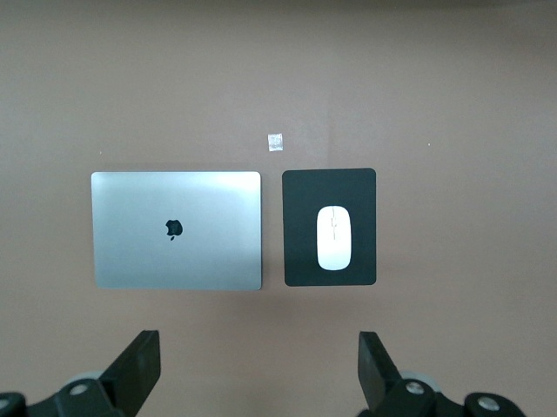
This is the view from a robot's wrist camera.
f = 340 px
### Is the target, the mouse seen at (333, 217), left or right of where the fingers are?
right

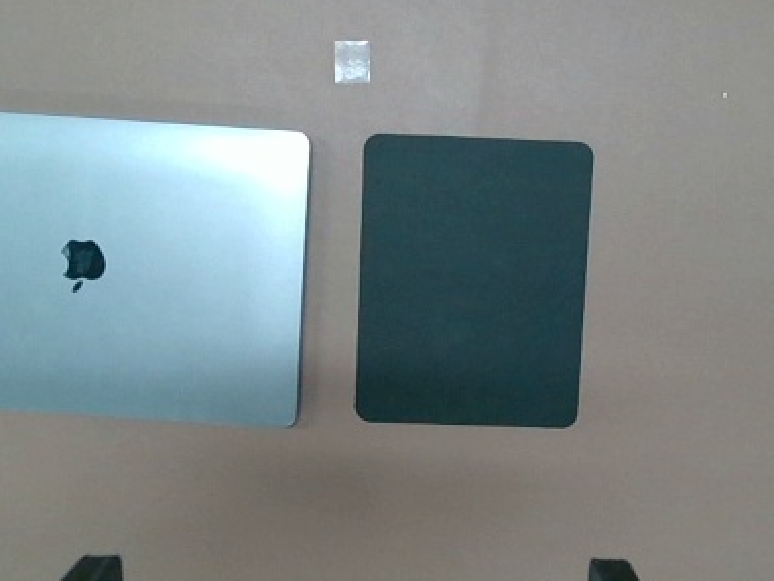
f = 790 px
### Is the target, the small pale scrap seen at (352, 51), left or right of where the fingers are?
left

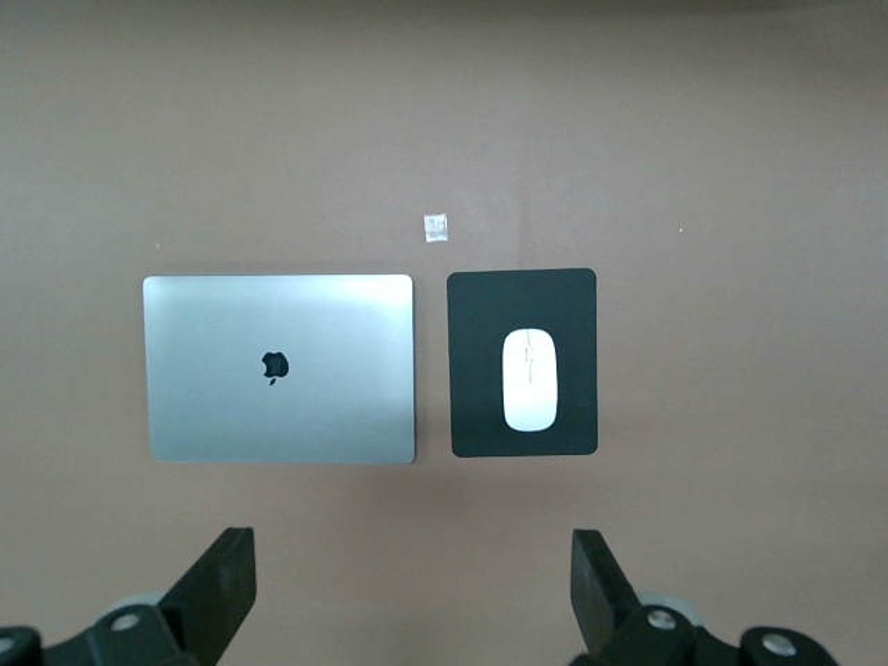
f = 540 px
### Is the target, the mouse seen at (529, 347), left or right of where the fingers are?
right

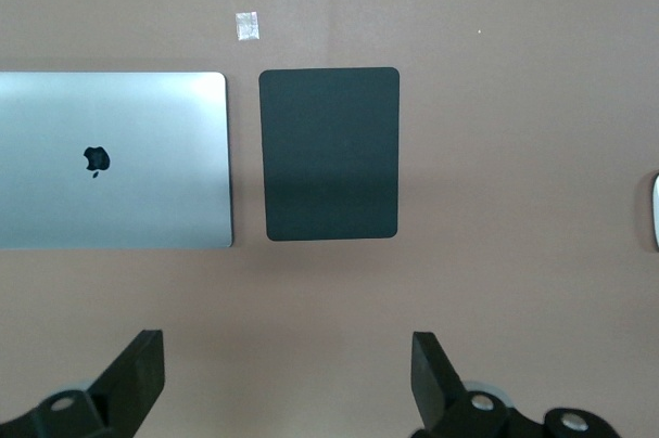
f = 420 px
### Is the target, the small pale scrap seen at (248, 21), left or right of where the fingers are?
left

